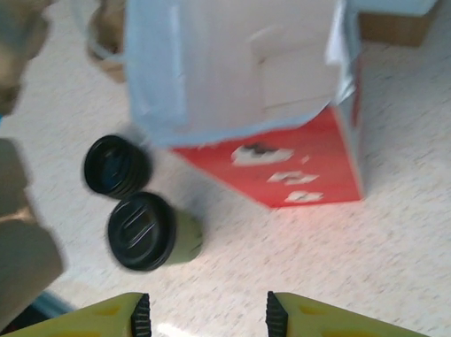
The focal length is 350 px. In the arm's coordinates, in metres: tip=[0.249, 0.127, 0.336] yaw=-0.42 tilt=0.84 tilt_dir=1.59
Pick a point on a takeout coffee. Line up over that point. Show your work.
Takeout coffee: pixel (153, 232)
Where the gripper would land: (336, 286)
Gap right in the image ≈ -0.158 m
Gap up in the image ≈ 0.055 m
Image right, in the arm's axes = (cos(yaw), sin(yaw)) = (cos(-0.42), sin(-0.42)) = (0.913, -0.408)
Image up, in the arm's axes = (-sin(yaw), cos(yaw)) = (0.408, 0.913)
Move = gap right × image right + gap up × image up = -0.158 × (0.913, -0.408) + 0.055 × (0.408, 0.913) = (-0.122, 0.115) m
Target = tip + move = (0.249, 0.127) + (-0.122, 0.115) = (0.127, 0.242) m
Length of the move = √((-0.122)² + 0.115²) = 0.168 m
Lined up before the move (within 0.02 m)? 0.168 ≥ 0.02, so no
